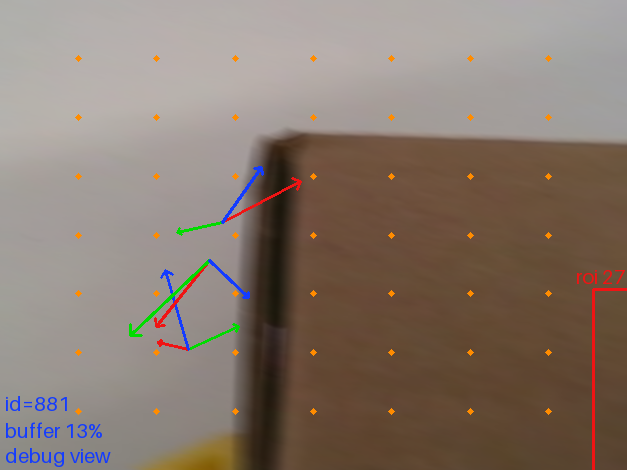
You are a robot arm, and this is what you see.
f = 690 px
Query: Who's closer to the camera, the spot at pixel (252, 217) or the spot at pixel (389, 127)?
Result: Should be the spot at pixel (252, 217).
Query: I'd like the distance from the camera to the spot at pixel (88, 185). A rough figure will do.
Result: Looks like 0.19 metres.
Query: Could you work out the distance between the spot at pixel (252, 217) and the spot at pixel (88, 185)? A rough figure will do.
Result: Best guess: 0.05 metres.
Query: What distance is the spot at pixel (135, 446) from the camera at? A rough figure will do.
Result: 0.15 metres from the camera.
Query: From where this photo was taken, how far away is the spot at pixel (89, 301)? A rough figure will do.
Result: It's about 0.17 metres away.
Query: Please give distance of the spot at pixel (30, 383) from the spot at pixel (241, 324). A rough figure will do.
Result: That's roughly 0.05 metres.
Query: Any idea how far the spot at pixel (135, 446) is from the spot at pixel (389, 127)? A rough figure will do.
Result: I get 0.11 metres.
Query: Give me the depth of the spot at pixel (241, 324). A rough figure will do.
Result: Roughly 0.16 metres from the viewpoint.
